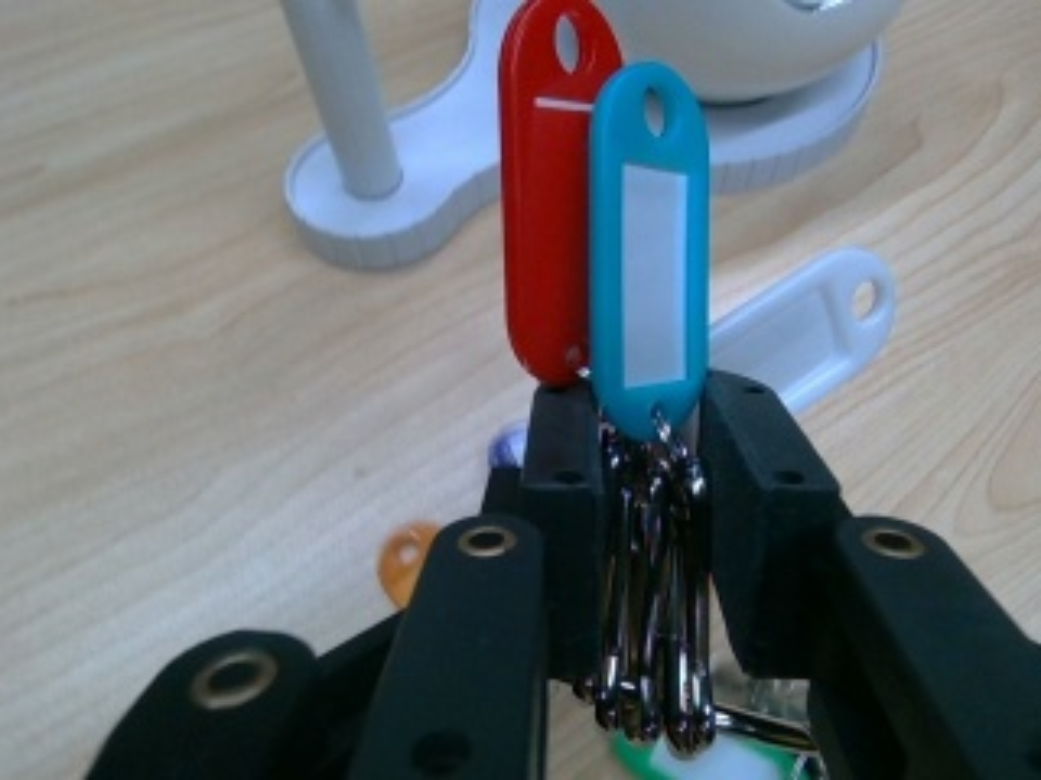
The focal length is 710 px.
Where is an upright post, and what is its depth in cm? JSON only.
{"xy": [343, 99], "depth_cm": 20.5}
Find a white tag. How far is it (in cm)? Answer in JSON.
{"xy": [811, 326], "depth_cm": 12.5}
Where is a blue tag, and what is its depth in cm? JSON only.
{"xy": [648, 245], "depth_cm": 9.6}
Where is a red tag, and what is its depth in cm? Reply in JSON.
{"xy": [548, 196], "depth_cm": 9.6}
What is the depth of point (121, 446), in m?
0.20
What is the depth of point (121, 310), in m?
0.23
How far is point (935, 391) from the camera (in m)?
0.22
